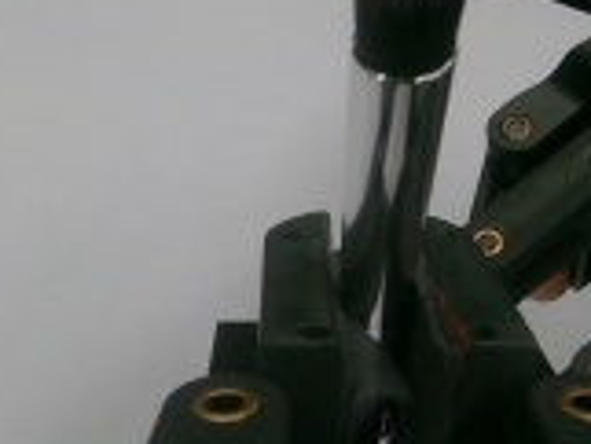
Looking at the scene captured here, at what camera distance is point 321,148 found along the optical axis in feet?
1.111

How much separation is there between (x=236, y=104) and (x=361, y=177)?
0.270 metres

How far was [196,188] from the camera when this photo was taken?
0.313m

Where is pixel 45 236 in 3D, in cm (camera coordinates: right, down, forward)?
(-9.0, 0.5, 28.6)

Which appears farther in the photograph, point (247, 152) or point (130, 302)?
point (247, 152)

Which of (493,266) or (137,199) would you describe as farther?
(137,199)

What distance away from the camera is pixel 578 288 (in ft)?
0.535

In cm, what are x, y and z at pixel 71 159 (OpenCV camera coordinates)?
(-8.8, -2.4, 31.2)

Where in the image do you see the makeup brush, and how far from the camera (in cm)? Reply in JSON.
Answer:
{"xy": [398, 78], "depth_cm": 7.4}

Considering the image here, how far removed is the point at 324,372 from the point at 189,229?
226 millimetres

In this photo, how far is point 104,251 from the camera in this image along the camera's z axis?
0.287m

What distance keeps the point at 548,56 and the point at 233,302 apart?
0.735 feet

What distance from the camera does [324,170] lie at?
332 millimetres

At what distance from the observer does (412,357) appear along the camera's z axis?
0.301 feet

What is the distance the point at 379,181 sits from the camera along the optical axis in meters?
0.082

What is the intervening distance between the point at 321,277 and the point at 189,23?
12.04 inches

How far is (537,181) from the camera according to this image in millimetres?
134
